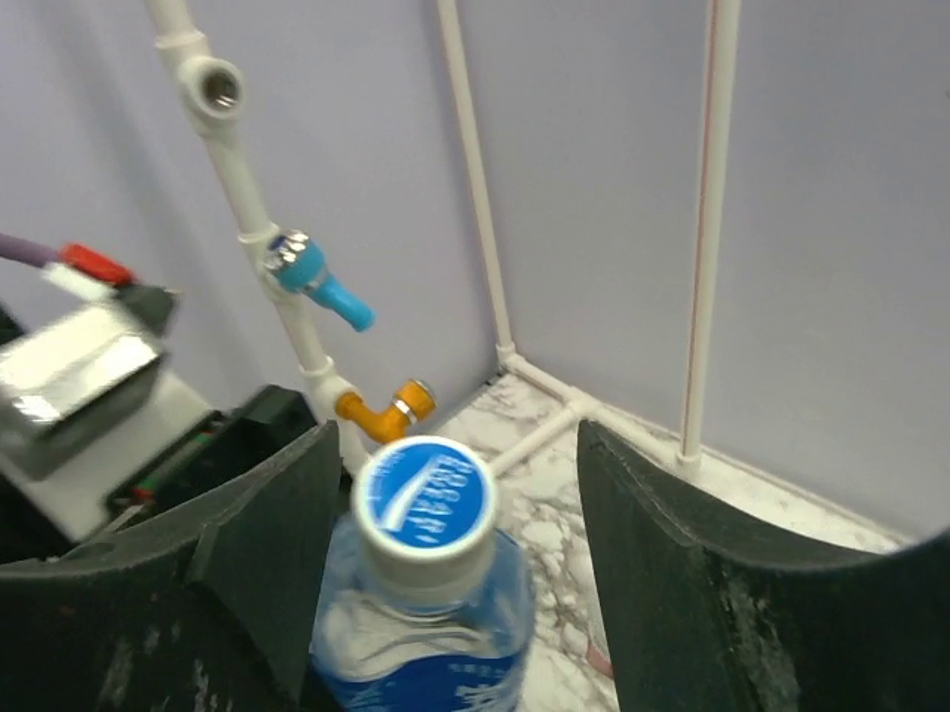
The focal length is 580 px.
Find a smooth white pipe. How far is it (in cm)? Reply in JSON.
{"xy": [710, 174], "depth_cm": 54.5}
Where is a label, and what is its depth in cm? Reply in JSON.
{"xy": [426, 488], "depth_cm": 11.5}
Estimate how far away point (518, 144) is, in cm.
77.7
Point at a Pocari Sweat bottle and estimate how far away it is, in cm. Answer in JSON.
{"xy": [423, 626], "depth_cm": 13.3}
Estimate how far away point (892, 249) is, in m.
0.54
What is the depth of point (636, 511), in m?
0.09
